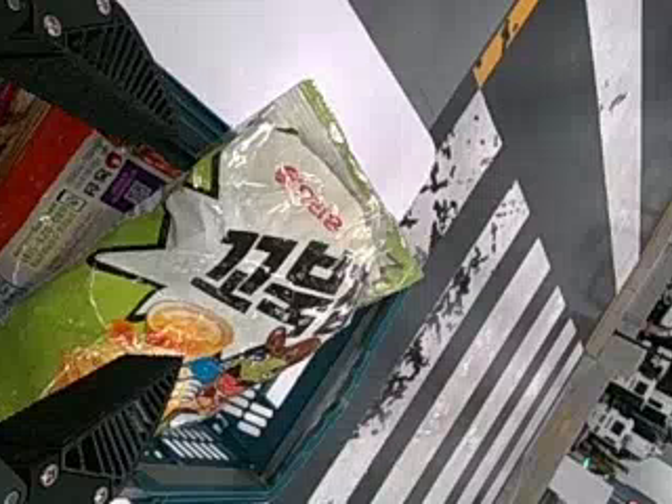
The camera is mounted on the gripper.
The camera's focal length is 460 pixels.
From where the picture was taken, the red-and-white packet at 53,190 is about 0.22 m away.
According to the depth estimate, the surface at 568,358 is 5.11 m from the camera.
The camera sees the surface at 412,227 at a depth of 1.98 m.
